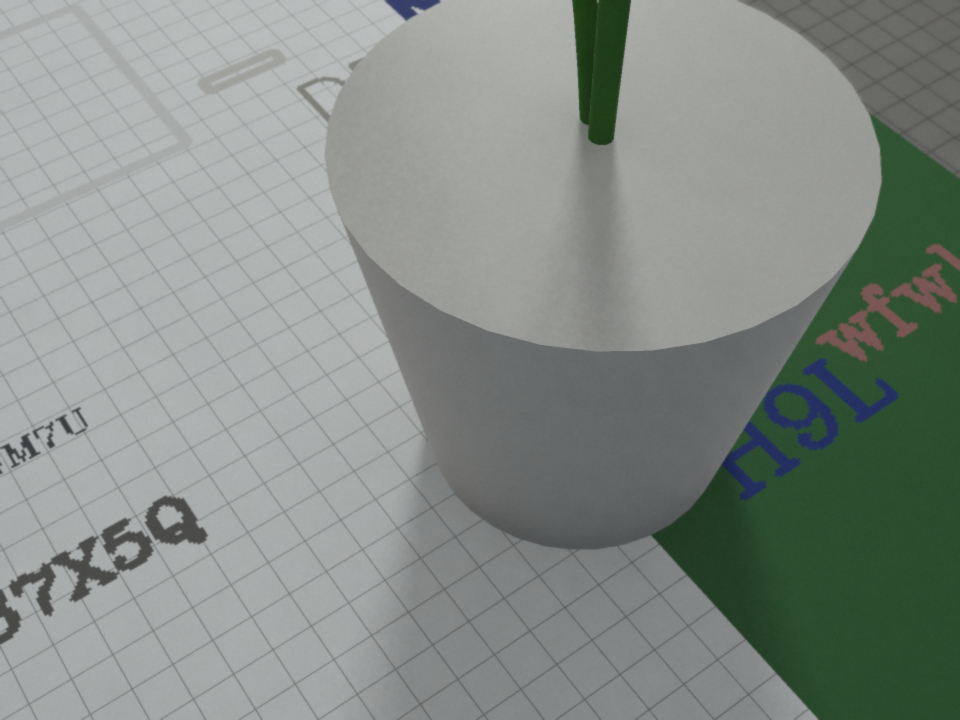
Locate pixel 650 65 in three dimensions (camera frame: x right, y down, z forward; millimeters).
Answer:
(29, -50, 207)

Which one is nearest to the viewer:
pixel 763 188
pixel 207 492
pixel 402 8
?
pixel 763 188

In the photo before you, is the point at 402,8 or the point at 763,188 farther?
the point at 402,8

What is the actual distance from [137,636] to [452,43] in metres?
0.123

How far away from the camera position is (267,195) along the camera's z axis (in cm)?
30.1

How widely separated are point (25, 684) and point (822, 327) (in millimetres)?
180

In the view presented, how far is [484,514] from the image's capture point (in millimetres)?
241

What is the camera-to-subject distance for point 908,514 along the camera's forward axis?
0.801 feet

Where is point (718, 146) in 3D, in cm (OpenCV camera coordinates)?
(3.8, -3.4, 19.4)

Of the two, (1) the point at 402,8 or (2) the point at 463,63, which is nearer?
(2) the point at 463,63

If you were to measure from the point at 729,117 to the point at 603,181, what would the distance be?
0.085 ft

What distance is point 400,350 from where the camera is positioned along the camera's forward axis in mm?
205

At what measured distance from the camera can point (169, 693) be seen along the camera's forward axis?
22.3 cm

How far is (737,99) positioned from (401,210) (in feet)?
0.196

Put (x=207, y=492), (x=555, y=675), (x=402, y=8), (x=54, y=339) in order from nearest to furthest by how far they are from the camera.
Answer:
1. (x=555, y=675)
2. (x=207, y=492)
3. (x=54, y=339)
4. (x=402, y=8)

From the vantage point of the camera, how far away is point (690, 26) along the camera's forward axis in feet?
0.700

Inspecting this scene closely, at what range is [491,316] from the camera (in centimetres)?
17.3

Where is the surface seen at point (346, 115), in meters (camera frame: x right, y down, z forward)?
(-0.022, -0.040, 0.200)

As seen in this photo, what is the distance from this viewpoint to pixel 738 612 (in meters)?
0.231

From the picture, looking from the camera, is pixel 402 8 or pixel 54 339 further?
pixel 402 8

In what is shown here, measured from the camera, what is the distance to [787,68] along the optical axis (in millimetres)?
206

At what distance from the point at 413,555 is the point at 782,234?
9.9cm

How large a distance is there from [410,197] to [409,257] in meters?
0.012
